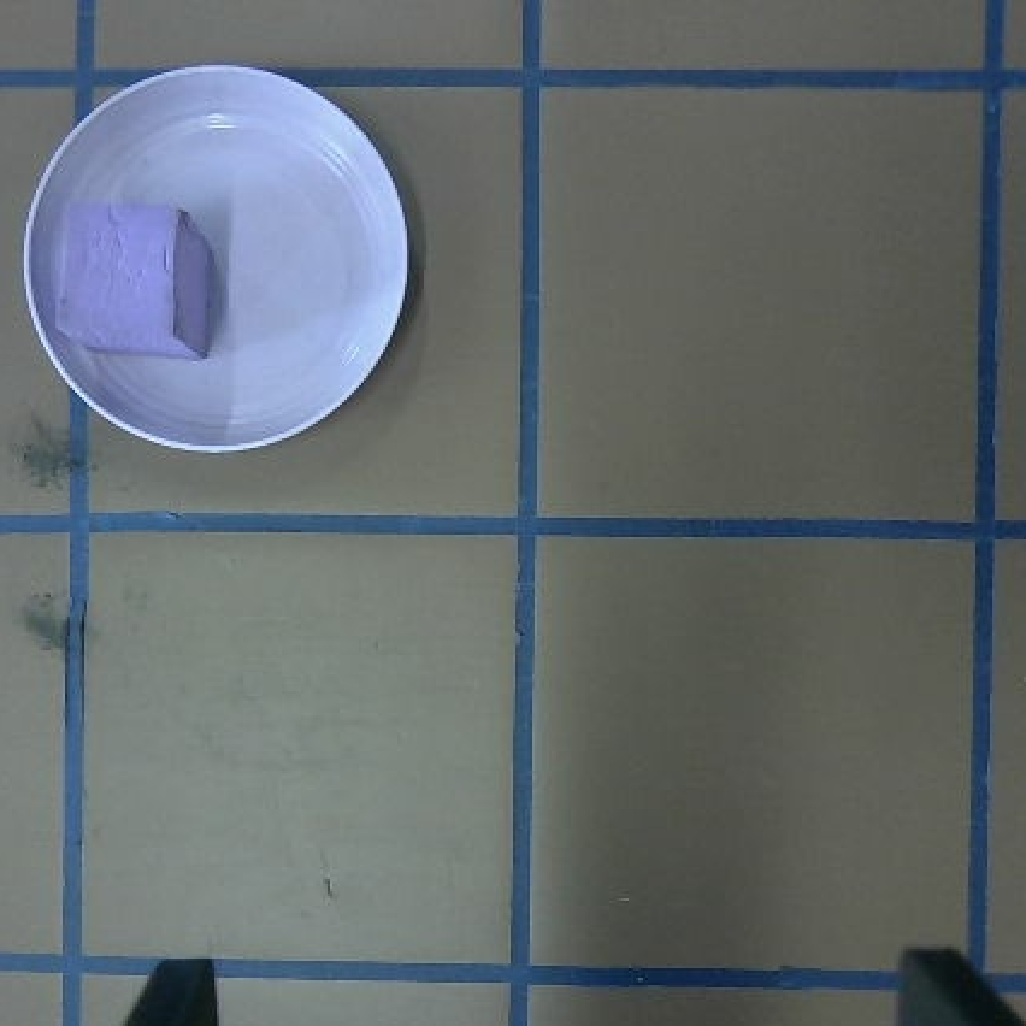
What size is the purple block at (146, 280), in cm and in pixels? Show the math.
Actual size ≈ 7.2 cm
Edge pixels: (62, 278), (209, 283)
Size in the image = sqrt((209 - 62)^2 + (283 - 278)^2) = 147 px
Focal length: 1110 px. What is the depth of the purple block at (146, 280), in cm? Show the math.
Distance from the camera = focal length * actual size / size in the image = 1110 * 7.2 / 147 = 54.4 cm
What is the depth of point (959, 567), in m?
0.586
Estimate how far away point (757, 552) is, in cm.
58.9
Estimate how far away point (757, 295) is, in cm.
59.0
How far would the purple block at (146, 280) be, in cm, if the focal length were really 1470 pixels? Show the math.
Distance from the camera = focal length * actual size / size in the image = 1470 * 7.2 / 147 = 72.0 cm
